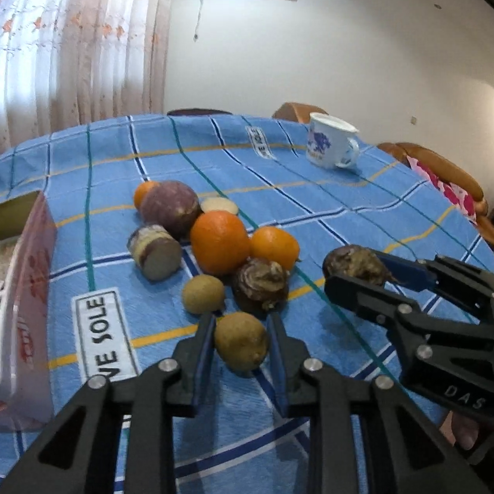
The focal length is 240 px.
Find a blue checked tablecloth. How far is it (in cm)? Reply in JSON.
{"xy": [287, 196], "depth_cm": 28.7}
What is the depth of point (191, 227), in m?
0.19
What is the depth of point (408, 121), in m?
1.98
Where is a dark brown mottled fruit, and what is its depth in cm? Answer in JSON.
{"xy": [260, 283], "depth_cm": 14.6}
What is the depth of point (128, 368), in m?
0.11
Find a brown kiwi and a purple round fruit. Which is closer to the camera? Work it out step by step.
Brown kiwi: at (203, 294), depth ≈ 14.1 cm
Purple round fruit: at (170, 208), depth ≈ 17.4 cm
Comparison: 14.1 < 17.4
Closer: brown kiwi
